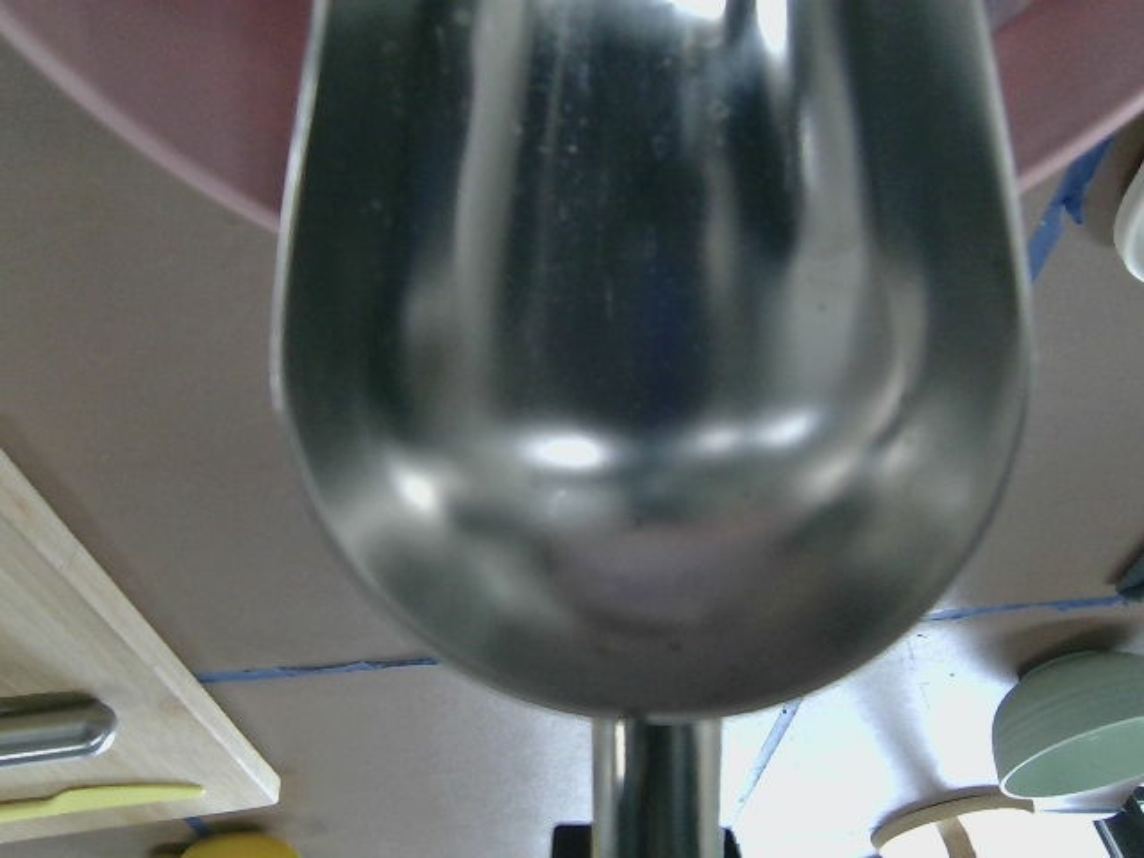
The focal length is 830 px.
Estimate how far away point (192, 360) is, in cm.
26.6
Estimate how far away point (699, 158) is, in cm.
12.1
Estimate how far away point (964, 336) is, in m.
0.131
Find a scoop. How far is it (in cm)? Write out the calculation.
Pixel: (653, 338)
Edge pixels: (274, 361), (1026, 361)
Size in pixels = 1026 - 274 = 752 px
True size ~ 11.8 cm
Distance from the camera = focal length * true size / size in pixels = 830 * 11.8 / 752 = 13.0 cm
